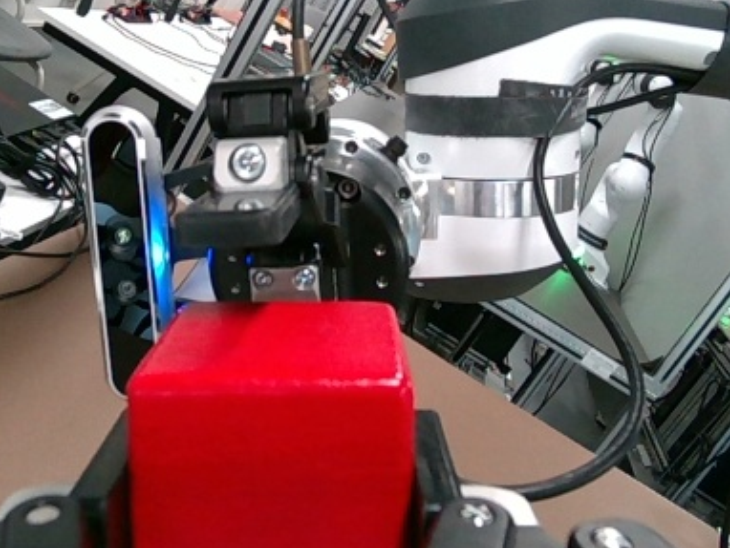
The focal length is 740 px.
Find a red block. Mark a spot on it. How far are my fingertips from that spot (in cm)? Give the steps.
Where the fingertips would meet: pixel (278, 448), depth ~ 16.4 cm
Red block: pixel (270, 409), depth ~ 12.9 cm
Forward = object depth - fingertip depth = 12.9 - 16.4 = -3.5 cm
Right of the fingertips ~ 0.1 cm
Down from the fingertips ~ -2.0 cm
Distance = sqrt(forward**2 + right**2 + down**2) = sqrt((-3.5)**2 + 0.1**2 + (-2.0)**2) = 4.0 cm
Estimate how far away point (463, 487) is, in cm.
12.6
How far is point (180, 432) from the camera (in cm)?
12.9
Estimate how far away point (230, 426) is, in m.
0.129
